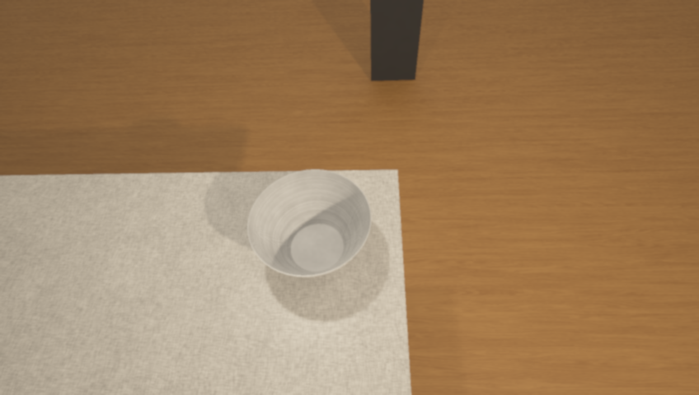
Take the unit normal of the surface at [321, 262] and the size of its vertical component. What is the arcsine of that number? ~90°.
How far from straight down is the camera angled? ~35°.
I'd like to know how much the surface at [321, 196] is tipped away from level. ~63°.
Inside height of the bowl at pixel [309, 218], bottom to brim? ~11 cm.
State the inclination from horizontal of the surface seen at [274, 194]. ~67°.
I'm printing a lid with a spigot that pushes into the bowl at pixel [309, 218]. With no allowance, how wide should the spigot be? ~22 cm.
